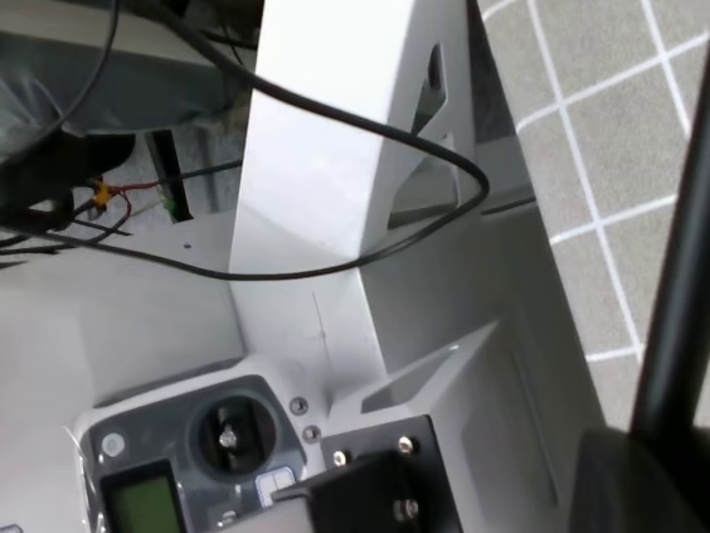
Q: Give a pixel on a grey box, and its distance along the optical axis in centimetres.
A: (195, 461), 33.4 cm
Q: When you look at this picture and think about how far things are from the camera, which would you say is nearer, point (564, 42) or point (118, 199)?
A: Point (564, 42) is in front.
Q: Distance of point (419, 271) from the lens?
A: Close to 37.1 cm.
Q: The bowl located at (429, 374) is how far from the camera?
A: I can't see the bowl here.
